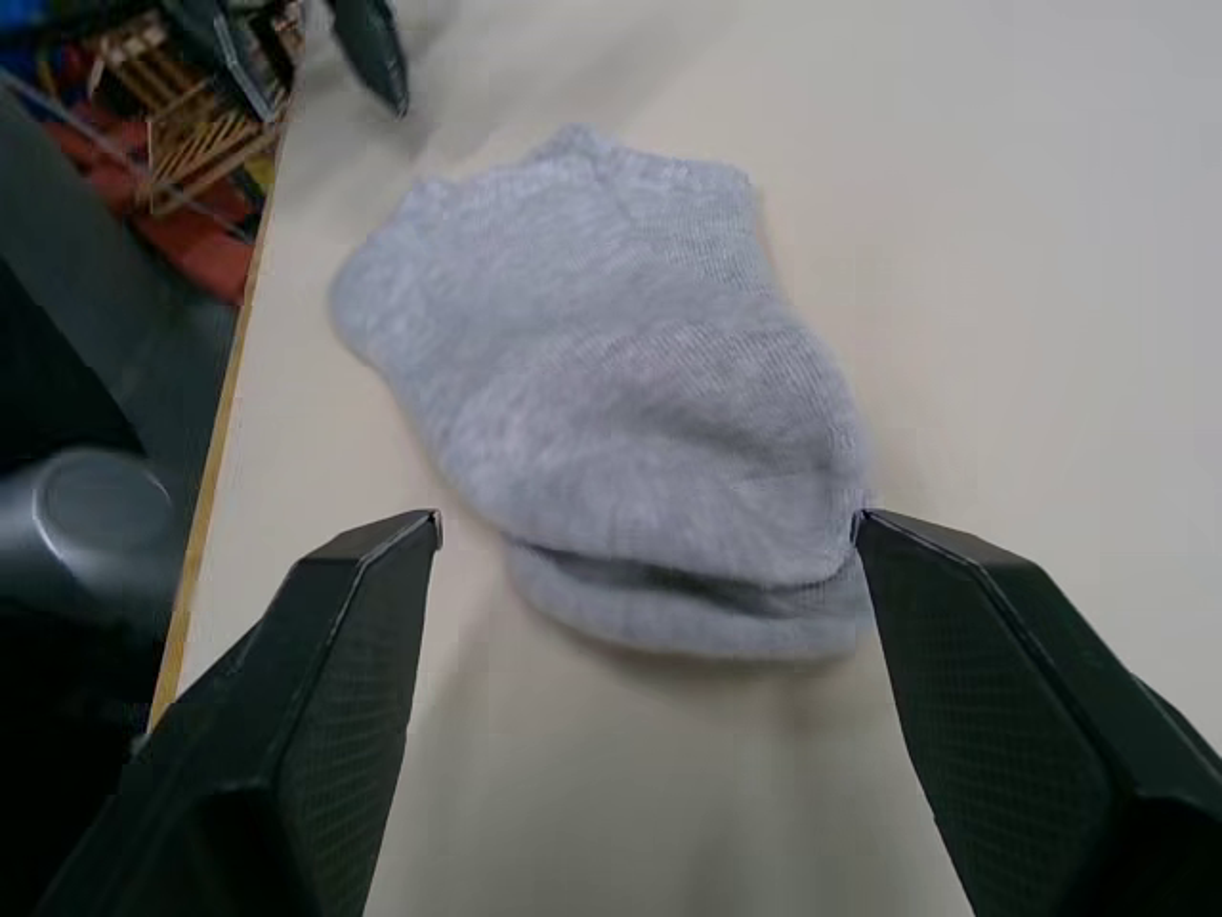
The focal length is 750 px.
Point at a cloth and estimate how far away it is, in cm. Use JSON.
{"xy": [715, 533], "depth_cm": 12.8}
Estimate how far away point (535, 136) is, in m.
0.272
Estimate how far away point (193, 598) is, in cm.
18.0
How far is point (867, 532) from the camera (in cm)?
10.1
